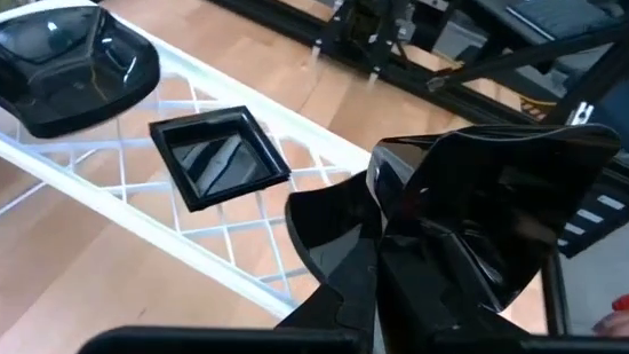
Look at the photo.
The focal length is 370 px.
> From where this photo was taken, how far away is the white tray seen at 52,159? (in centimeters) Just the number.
21.1
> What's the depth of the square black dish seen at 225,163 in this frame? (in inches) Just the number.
8.7
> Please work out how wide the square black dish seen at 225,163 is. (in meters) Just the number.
0.061
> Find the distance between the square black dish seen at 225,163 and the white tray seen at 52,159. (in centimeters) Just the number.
9.8
